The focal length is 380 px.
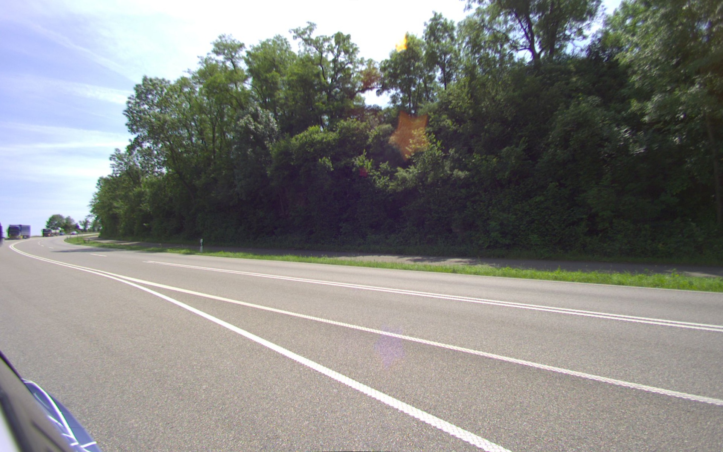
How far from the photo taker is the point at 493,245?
63.2 feet

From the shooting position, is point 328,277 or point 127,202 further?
point 127,202

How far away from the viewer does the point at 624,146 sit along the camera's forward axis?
16.0 metres

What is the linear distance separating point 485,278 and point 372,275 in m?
3.44

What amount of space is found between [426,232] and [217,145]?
35144mm

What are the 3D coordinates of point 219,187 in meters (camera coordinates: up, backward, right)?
(3.59, -36.96, -13.45)

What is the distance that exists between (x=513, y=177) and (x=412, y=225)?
647 centimetres

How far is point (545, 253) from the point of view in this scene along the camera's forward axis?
57.2 ft

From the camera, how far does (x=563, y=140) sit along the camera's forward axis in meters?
17.7

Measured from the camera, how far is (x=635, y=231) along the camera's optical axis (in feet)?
52.0

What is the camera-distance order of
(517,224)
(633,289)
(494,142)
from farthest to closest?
(494,142) > (517,224) > (633,289)

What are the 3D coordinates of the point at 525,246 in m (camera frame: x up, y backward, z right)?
(-1.03, -18.34, 8.30)

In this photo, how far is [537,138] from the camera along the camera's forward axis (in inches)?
763

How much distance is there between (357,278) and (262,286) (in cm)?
274

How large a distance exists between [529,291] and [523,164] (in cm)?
1246

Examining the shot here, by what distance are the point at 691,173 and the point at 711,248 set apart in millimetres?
3164

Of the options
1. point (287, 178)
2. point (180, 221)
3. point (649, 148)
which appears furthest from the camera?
point (180, 221)

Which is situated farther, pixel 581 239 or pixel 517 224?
pixel 517 224

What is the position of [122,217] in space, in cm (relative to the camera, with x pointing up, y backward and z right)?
(122, -6967, -4322)

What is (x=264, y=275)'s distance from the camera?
41.5ft

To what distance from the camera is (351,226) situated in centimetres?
2655

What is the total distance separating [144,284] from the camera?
10993mm
